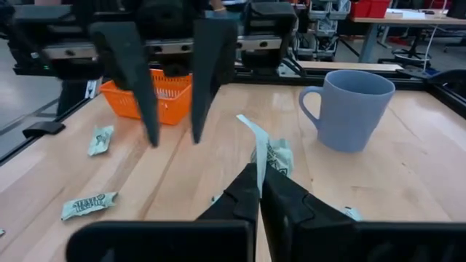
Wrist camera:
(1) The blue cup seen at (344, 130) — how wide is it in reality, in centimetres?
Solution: 10.5
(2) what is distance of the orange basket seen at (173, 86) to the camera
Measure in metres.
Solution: 0.471
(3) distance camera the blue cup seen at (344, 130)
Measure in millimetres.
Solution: 323
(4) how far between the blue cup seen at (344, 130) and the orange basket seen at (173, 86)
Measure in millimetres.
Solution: 322
